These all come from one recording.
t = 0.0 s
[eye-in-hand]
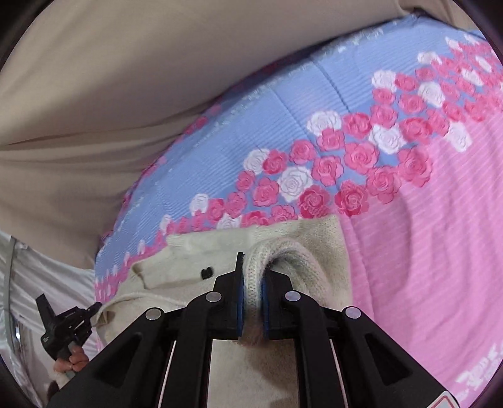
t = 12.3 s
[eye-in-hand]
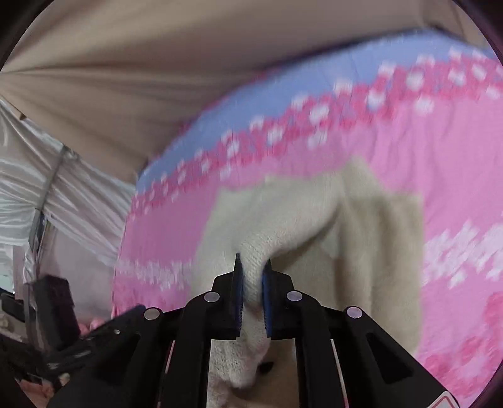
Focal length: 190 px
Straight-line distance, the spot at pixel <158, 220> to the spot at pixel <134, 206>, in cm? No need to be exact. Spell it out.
thirty-four centimetres

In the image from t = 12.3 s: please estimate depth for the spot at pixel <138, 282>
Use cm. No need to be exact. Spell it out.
forty-seven centimetres

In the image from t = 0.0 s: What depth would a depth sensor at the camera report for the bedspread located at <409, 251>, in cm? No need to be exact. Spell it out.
ten centimetres

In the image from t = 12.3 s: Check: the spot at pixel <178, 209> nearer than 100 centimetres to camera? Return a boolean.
true

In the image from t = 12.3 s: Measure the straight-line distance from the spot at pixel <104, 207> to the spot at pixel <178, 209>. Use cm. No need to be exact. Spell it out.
fifty-six centimetres

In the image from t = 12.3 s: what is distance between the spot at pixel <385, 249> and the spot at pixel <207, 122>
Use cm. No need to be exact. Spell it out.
fifty-eight centimetres

